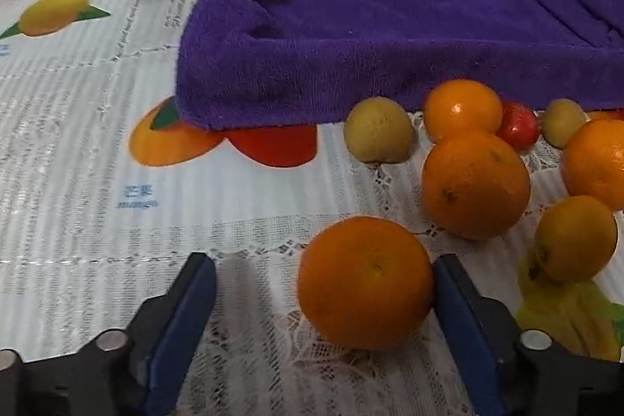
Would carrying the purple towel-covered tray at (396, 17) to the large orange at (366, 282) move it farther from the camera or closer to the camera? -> closer
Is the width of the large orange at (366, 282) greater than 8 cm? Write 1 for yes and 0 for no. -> 0
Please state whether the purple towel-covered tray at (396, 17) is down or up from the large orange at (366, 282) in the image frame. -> up
